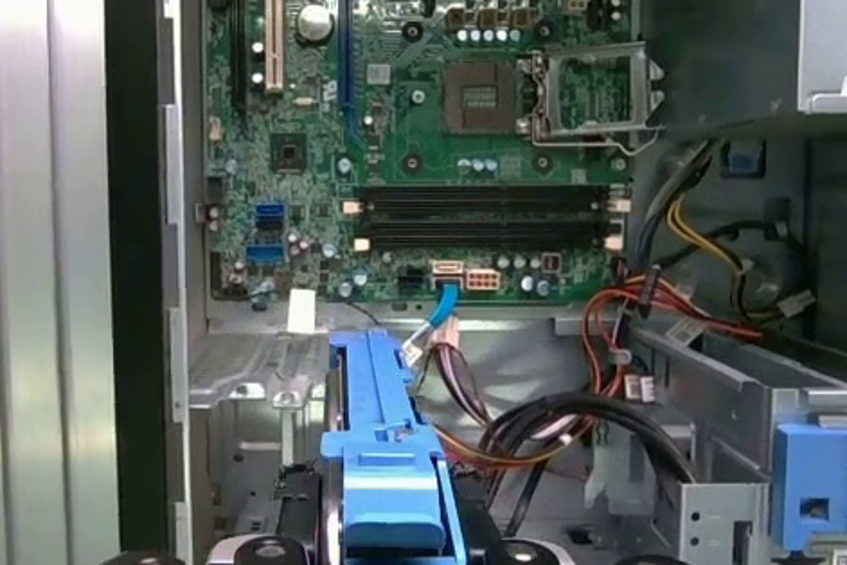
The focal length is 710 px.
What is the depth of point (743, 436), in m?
0.291
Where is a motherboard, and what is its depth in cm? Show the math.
Position in the image: (430, 96)
Edge pixels: (206, 90), (650, 92)
Span in pixels = √((650 - 206)² + (92 - 90)²) = 444 px
True span ≈ 24.8 cm
Distance from the camera = focal length · true span / span in pixels = 710 · 24.8 / 444 = 39.7 cm
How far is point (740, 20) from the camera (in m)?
0.306
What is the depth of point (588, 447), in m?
0.437
